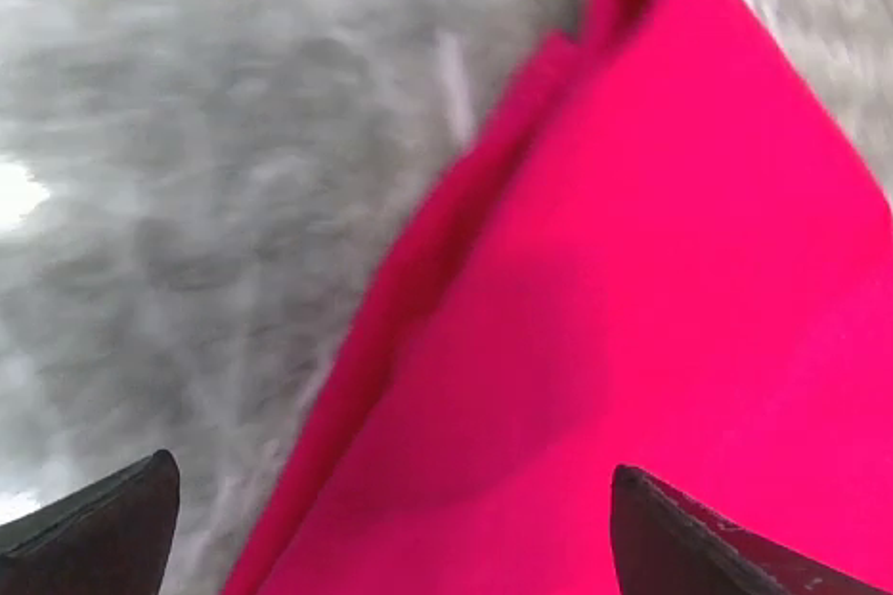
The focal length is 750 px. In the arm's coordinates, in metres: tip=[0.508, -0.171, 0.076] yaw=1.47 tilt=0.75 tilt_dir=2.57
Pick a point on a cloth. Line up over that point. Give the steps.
Cloth: pixel (664, 278)
Spot straight below the gripper: (319, 412)
Gap right in the image ≈ 0.102 m
Gap up in the image ≈ 0.034 m
Image right, in the arm's axes = (cos(yaw), sin(yaw)) = (cos(1.47), sin(1.47)) = (0.101, 0.995)
Image up, in the arm's axes = (-sin(yaw), cos(yaw)) = (-0.995, 0.101)
Move = gap right · image right + gap up · image up = 0.102 · (0.101, 0.995) + 0.034 · (-0.995, 0.101) = (-0.024, 0.105) m
Goal = tip + move = (0.508, -0.171) + (-0.024, 0.105) = (0.484, -0.066) m
Length of the move = √((-0.024)² + 0.105²) = 0.108 m
Lined up already (within 0.02 m)? 0.108 ≥ 0.02, so no
